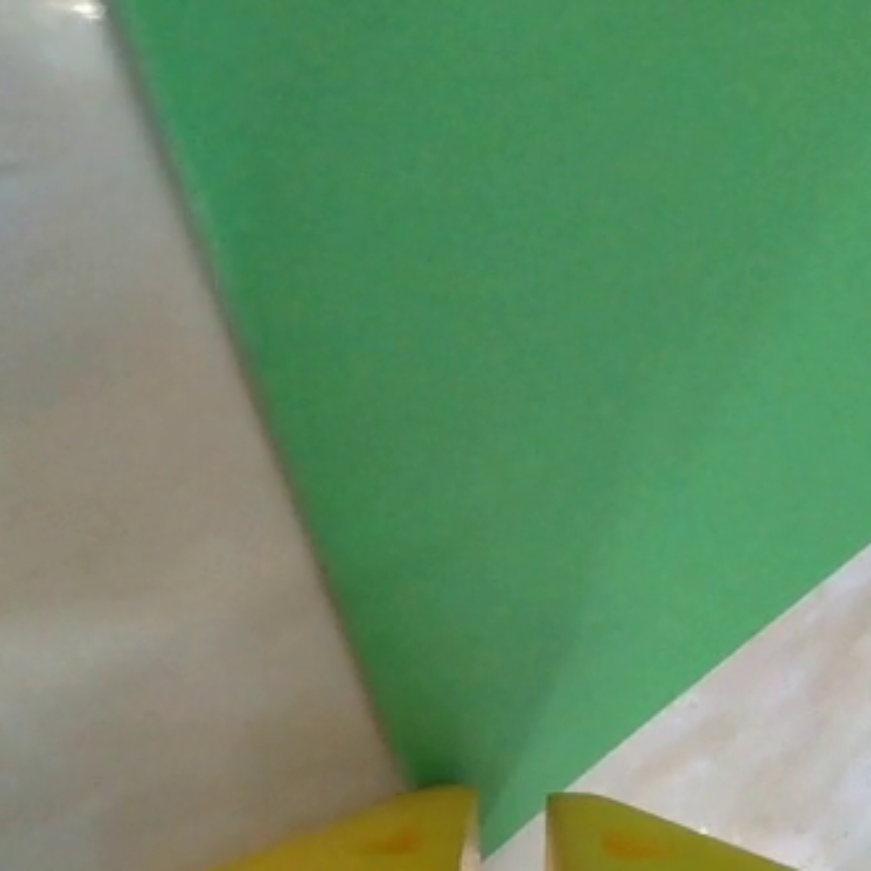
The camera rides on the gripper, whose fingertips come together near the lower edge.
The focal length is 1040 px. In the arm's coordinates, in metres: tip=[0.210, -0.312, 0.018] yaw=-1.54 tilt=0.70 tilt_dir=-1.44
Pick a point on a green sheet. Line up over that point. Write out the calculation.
Green sheet: pixel (607, 153)
Spot straight below the gripper: (485, 818)
Error right in the image ≈ 0.011 m
Error up in the image ≈ 0.060 m
Image right, in the arm's axes = (cos(yaw), sin(yaw)) = (cos(-1.54), sin(-1.54)) = (0.031, -1.000)
Image up, in the arm's axes = (-sin(yaw), cos(yaw)) = (1.000, 0.031)
Move = error right · image right + error up · image up = 0.011 · (0.031, -1.000) + 0.060 · (1.000, 0.031) = (0.060, -0.009) m
Goal = tip + move = (0.210, -0.312) + (0.060, -0.009) = (0.270, -0.321) m
Distance to move = √(0.060² + (-0.009)²) = 0.061 m
Already lined up (within 0.02 m)? 0.061 ≥ 0.02, so no
